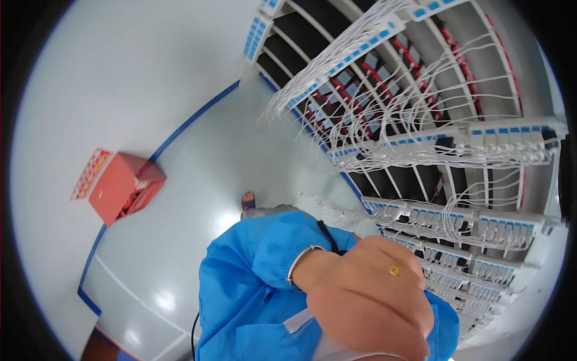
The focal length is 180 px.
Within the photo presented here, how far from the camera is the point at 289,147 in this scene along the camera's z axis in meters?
1.27

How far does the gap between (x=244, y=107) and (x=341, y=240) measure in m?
1.08

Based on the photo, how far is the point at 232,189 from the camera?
1.24m

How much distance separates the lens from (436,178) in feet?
2.35

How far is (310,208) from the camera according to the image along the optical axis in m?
1.46

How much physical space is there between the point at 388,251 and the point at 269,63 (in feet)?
3.38

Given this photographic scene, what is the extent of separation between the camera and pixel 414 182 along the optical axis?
0.82 metres

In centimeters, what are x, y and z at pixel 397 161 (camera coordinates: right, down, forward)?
(36.1, -6.7, 55.7)

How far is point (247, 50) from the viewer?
2.408ft

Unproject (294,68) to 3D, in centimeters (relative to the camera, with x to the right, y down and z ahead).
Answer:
(0.9, -52.3, 74.2)

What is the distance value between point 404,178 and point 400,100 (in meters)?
0.42

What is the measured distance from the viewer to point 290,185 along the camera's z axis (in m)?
1.37

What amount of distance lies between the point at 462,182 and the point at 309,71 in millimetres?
830

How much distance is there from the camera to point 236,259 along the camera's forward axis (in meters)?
0.27

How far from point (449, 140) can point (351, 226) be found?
1.28 meters

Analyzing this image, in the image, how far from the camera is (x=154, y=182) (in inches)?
34.06

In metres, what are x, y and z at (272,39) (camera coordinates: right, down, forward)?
(-0.092, -0.663, 0.669)
